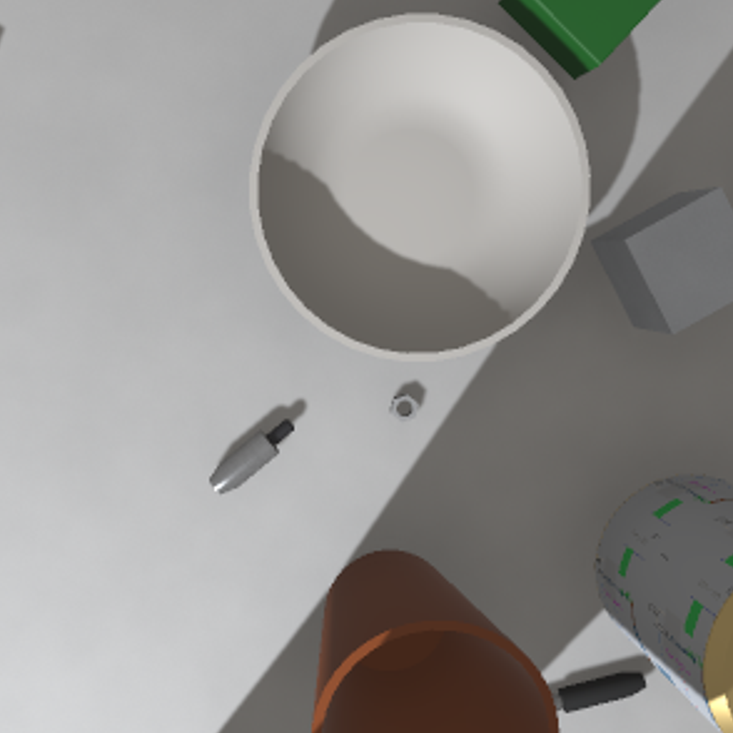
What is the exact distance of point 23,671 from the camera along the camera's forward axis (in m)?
0.404

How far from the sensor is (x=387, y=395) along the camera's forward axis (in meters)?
0.407

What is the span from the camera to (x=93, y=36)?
0.381 m

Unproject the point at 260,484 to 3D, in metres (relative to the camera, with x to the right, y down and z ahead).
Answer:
(-0.042, 0.047, 0.406)

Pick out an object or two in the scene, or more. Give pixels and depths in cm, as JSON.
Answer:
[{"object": "bowl", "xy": [420, 188], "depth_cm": 39.6}, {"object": "nut", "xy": [410, 415], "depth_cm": 40.4}, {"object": "plug", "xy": [250, 457], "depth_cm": 39.2}, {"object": "cup", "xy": [425, 714], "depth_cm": 38.1}]

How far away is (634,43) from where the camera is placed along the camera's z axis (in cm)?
40.3

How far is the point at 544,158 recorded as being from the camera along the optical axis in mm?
386

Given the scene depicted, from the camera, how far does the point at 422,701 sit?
0.390 metres

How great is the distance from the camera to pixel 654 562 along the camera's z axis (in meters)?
0.368

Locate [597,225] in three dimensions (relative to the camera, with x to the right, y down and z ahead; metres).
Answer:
(0.089, -0.055, 0.409)

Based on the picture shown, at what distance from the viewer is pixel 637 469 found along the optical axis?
1.381ft
